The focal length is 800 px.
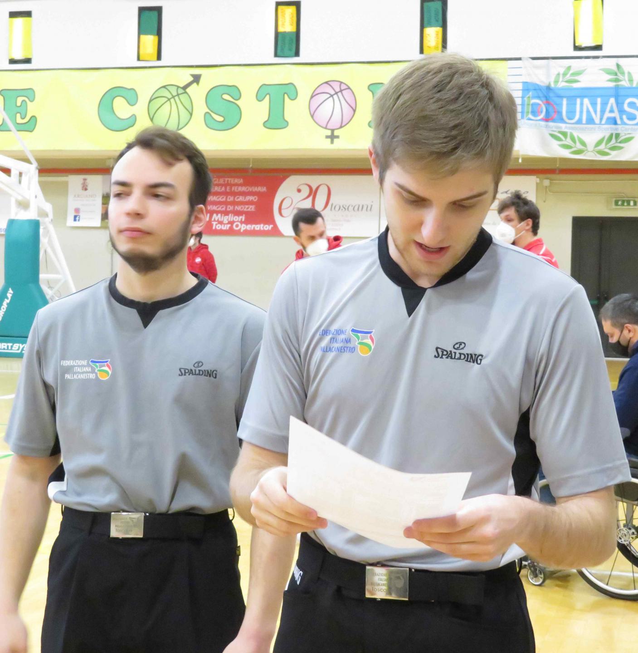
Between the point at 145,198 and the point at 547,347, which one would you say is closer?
the point at 547,347

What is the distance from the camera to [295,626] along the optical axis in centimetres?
128

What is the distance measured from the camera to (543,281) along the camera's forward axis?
3.89ft

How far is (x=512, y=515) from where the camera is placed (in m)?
1.01

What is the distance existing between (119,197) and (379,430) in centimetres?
88

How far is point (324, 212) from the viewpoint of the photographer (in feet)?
41.0

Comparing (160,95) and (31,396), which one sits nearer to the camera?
(31,396)

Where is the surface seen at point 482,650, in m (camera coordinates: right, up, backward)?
(0.25, -0.49, -1.21)

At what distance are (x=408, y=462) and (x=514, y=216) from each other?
162 inches

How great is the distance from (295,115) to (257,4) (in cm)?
278

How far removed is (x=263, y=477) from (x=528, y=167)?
11.6m

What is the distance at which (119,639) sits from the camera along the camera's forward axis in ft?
5.33

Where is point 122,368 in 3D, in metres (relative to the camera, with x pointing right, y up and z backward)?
(-0.42, -0.09, -1.69)

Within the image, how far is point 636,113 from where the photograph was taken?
382 inches

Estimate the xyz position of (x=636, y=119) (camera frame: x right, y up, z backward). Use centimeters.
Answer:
(388, 253, -971)

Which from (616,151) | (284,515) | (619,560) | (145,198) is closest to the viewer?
(284,515)

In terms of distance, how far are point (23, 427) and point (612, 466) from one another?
3.99 ft

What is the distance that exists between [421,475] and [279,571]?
612 mm

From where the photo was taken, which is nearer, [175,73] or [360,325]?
[360,325]

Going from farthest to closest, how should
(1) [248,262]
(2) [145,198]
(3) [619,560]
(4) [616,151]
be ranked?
(1) [248,262]
(4) [616,151]
(3) [619,560]
(2) [145,198]

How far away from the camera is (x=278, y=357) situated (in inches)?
50.3

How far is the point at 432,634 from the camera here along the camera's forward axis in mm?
1200

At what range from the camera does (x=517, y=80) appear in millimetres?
10016
